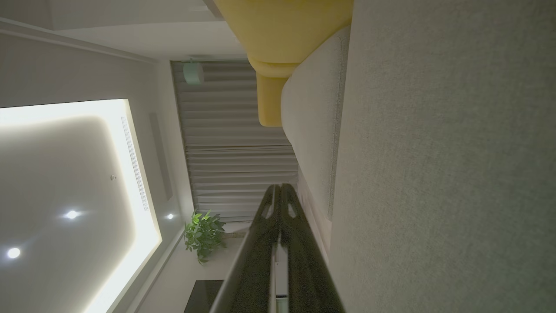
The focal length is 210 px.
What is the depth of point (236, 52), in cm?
289.0
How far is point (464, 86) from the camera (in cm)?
13.0
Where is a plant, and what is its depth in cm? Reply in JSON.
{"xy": [203, 231], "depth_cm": 342.6}
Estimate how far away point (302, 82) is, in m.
0.91
